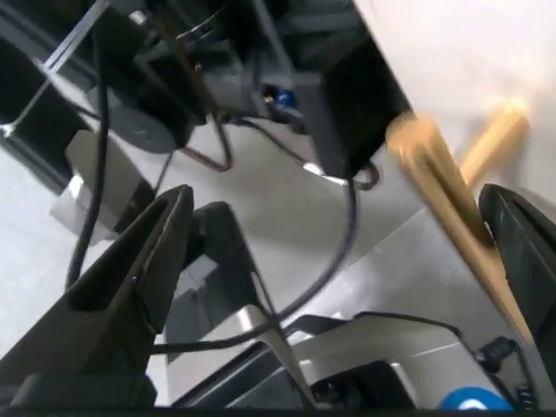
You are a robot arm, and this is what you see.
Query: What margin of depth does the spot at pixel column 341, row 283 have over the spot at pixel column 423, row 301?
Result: 170 millimetres
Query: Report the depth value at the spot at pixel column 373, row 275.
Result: 884 millimetres
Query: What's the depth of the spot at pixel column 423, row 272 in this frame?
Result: 797 millimetres
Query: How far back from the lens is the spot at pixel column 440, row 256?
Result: 785 millimetres
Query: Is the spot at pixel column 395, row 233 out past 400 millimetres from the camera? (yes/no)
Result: Yes
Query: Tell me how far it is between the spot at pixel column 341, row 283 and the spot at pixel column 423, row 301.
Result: 223 millimetres
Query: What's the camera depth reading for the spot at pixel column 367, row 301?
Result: 864 millimetres
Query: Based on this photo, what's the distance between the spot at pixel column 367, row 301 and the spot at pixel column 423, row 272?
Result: 146 millimetres
